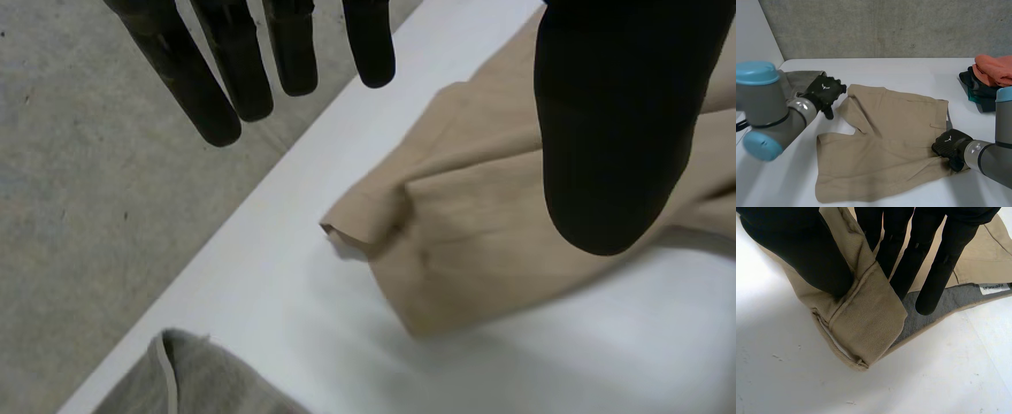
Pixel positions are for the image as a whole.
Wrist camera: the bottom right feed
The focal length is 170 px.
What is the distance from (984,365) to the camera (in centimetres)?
19.9

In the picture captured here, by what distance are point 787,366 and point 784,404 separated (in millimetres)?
25

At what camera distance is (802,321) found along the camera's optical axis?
0.439ft

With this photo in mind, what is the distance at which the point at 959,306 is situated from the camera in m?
0.213

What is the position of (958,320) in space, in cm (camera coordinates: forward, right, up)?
(20.3, 10.3, -1.3)

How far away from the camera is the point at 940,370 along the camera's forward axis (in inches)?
6.91

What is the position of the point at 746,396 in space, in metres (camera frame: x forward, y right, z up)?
(0.112, -0.083, -0.058)

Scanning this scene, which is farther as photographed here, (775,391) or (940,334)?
(940,334)

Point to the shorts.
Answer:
[865,315]

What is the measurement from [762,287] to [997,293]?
0.295 metres

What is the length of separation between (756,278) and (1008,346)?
29.6cm

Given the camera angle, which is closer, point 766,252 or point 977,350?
point 766,252

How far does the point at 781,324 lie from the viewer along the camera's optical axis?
0.129 meters

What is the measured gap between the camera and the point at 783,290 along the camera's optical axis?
0.444ft

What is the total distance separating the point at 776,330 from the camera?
0.416 ft

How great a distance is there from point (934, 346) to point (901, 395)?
2.41 inches

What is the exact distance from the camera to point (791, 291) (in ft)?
0.452
